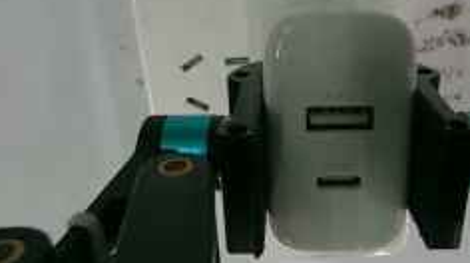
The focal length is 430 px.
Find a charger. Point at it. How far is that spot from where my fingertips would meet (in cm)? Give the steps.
Where the fingertips would meet: at (320, 122), depth ≈ 11.2 cm
Charger: at (337, 54), depth ≈ 8.9 cm
Ahead = object depth - fingertip depth = 8.9 - 11.2 = -2.3 cm
Right of the fingertips ≈ 0.2 cm
Down from the fingertips ≈ -1.5 cm
Total distance = √(ahead² + right² + down²) = √((-2.3)² + 0.2² + (-1.5)²) = 2.8 cm
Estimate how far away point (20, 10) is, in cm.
16.0
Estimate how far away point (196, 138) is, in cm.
9.0
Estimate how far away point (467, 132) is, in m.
0.080
